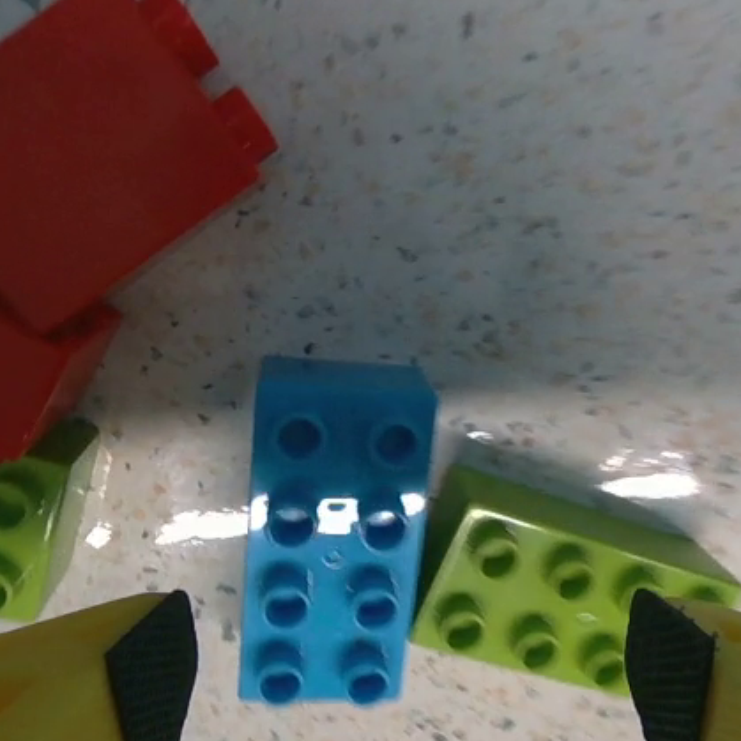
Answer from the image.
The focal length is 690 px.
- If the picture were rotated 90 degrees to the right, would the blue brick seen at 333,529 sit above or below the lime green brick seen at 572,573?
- above
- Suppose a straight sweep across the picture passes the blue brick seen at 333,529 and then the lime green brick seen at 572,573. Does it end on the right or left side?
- right
